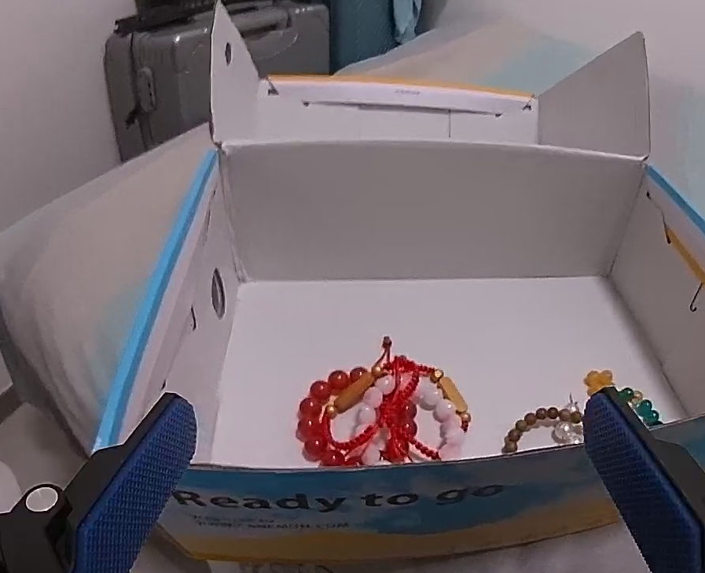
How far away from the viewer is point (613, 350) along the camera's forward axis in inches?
13.07

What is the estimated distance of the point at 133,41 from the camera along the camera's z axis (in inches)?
28.83

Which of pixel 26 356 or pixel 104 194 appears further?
pixel 104 194

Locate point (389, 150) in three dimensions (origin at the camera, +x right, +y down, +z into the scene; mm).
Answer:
(25, -94, 325)

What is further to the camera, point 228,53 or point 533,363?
point 228,53

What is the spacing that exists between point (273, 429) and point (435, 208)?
19.5 centimetres

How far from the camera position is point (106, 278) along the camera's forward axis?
404 mm

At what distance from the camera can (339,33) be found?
1021mm

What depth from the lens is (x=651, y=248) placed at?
331 millimetres

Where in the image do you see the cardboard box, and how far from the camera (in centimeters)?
(358, 505), 17.0 centimeters

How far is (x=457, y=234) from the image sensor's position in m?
0.370

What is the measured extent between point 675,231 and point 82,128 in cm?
102.6

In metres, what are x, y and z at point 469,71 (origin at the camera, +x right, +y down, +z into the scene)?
(0.249, -0.465, 0.952)

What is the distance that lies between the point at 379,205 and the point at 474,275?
0.348 ft

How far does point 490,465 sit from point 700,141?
955mm

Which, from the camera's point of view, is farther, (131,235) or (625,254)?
(131,235)

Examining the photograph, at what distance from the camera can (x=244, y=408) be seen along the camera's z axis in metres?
0.298

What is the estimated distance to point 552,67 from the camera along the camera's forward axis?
100.9cm

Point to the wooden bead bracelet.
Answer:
[537,425]
